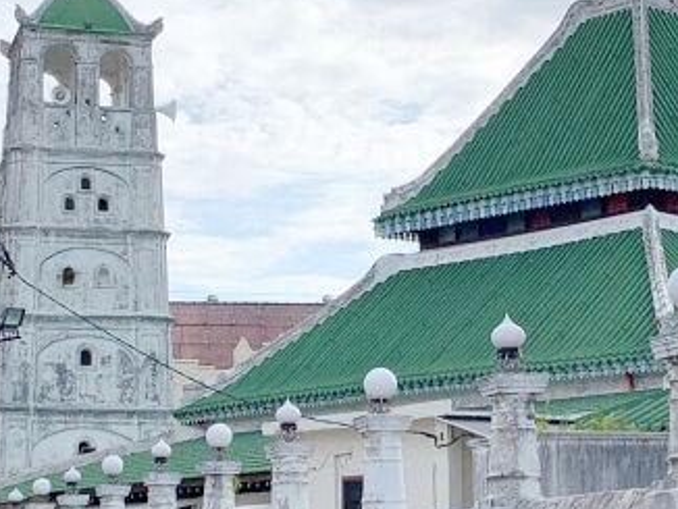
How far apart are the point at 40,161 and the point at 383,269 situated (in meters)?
39.0

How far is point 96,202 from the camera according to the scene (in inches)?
3029

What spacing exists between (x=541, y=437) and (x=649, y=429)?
12.5 feet

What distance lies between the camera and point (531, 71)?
40.0m

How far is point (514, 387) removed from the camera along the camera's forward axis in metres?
16.3

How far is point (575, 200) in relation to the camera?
34659mm

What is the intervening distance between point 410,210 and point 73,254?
40125mm

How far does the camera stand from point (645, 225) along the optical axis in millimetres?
32996

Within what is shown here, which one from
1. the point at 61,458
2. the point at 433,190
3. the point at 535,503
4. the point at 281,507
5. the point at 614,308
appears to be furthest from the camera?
the point at 61,458

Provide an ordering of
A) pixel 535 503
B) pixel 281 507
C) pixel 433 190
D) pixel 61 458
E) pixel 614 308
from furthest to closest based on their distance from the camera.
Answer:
pixel 61 458 → pixel 433 190 → pixel 614 308 → pixel 281 507 → pixel 535 503

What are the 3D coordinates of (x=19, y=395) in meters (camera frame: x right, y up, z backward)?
(-12.35, -5.50, -75.33)

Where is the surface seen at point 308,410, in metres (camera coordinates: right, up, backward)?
(-0.56, -2.88, -35.46)

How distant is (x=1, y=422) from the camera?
7553cm

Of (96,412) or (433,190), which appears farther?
(96,412)

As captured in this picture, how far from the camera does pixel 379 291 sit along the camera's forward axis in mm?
38420

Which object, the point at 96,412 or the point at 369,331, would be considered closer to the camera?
the point at 369,331

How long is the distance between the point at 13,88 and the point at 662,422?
56.9m

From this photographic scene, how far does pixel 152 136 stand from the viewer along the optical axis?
7776cm

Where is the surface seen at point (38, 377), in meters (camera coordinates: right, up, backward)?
(-11.66, -4.79, -75.56)

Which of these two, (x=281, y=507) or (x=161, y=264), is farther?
(x=161, y=264)

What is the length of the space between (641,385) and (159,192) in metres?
50.2

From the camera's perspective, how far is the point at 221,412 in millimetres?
38619

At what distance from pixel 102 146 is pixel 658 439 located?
57507mm
